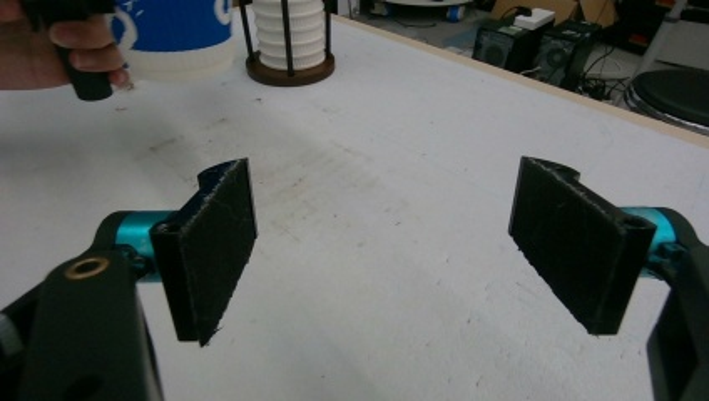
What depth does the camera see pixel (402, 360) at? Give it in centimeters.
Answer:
18.2 centimeters
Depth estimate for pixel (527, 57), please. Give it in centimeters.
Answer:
154.0 centimeters
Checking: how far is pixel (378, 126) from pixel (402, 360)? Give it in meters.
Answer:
0.224 meters
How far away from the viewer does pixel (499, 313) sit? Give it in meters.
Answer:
0.203 meters
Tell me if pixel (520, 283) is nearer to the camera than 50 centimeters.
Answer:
Yes
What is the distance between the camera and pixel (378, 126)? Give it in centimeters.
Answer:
34.8 centimeters
